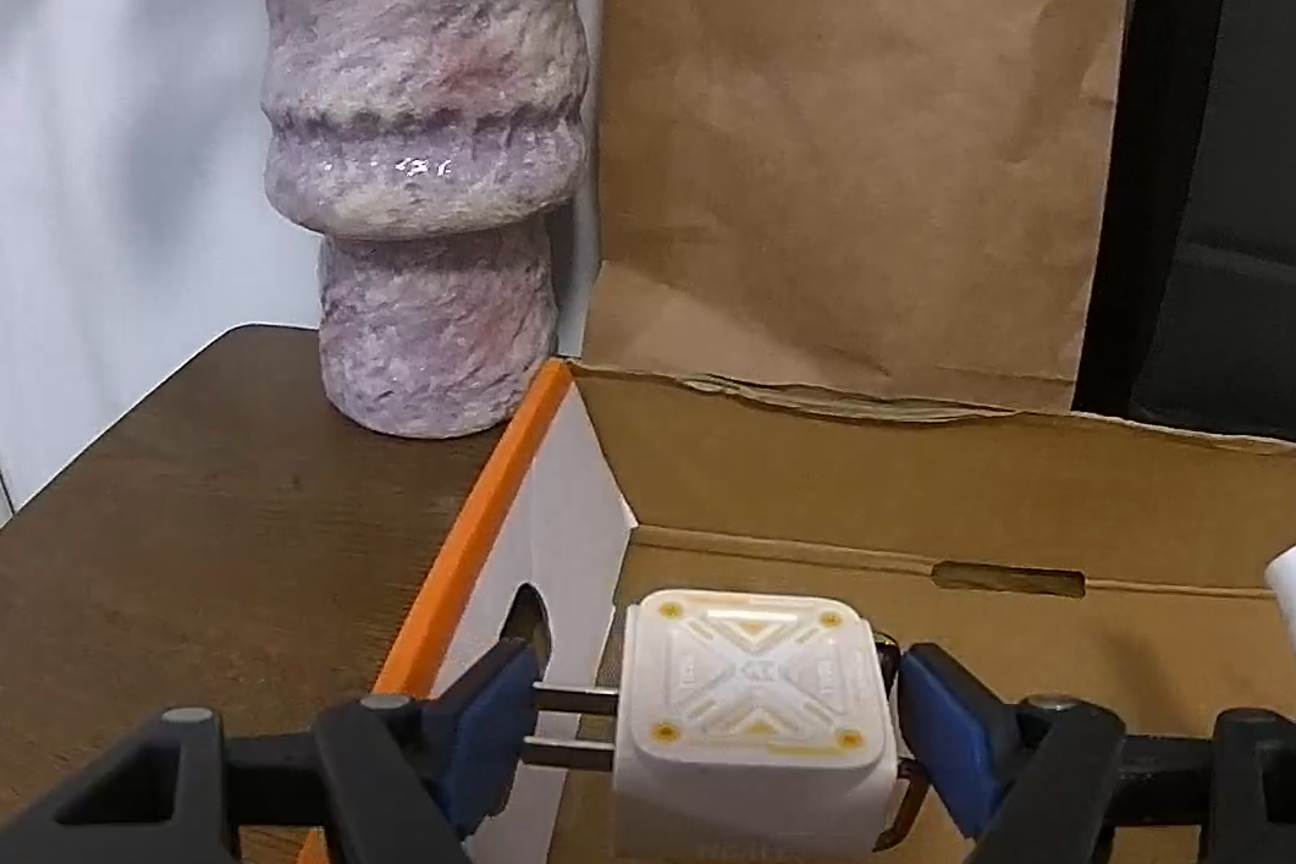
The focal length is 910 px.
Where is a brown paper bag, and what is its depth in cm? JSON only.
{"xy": [851, 109], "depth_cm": 32.1}
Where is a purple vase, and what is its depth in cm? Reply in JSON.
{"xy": [424, 133], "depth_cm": 29.4}
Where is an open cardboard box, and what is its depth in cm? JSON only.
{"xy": [974, 463], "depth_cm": 29.6}
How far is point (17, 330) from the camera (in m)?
0.526
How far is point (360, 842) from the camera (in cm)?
6.9
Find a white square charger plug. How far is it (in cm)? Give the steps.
Pixel: (754, 726)
Opposite edges: (615, 723), (895, 728)
Apparent size = √((895 − 615)² + (728 − 723)²) = 280 px
Actual size ≈ 4.1 cm
Depth = focal length × actual size / apparent size = 910 × 4.1 / 280 = 13.3 cm
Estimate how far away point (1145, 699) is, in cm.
26.9
